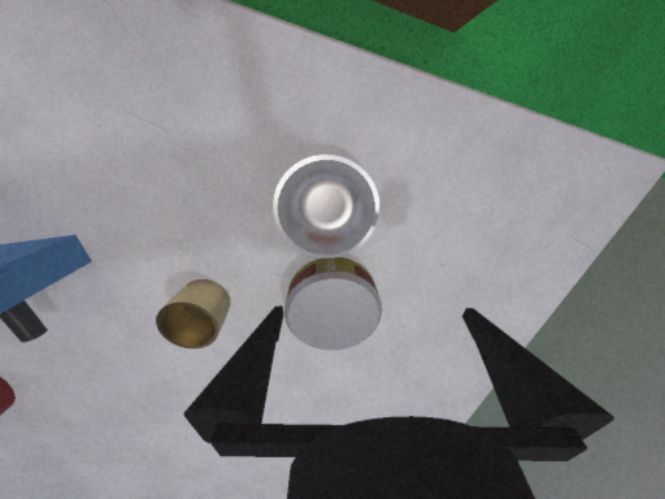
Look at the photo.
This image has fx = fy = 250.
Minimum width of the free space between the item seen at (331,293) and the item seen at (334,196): 0.8 cm
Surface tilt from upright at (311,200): 90 degrees
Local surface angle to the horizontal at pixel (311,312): 0 degrees
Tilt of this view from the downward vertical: 25 degrees
